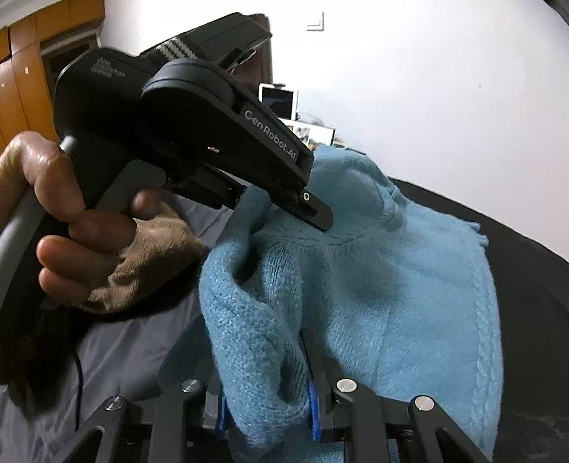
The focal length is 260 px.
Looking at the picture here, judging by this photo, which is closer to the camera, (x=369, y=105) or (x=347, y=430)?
(x=347, y=430)

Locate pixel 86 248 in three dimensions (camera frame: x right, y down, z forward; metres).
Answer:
(-0.080, 0.004, 0.081)

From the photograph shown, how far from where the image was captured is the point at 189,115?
0.075m

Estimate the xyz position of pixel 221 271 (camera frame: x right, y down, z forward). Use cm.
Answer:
(-2.3, 1.4, 9.0)

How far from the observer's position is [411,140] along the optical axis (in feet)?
2.680

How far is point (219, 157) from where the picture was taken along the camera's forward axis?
0.322ft

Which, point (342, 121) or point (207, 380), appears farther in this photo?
point (342, 121)

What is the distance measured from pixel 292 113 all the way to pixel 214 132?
0.941 metres

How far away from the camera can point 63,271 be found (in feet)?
0.238

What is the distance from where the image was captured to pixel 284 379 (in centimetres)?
7.9

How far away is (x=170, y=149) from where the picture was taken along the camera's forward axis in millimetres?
93

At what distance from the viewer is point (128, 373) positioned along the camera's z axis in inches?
6.72

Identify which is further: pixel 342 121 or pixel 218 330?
pixel 342 121

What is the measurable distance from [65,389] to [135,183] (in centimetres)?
22.9

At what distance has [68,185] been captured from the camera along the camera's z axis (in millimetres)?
72

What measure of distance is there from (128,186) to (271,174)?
61 millimetres

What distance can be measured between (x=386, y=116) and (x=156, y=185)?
0.950m

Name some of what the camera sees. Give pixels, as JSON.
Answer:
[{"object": "sweater", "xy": [412, 293]}]
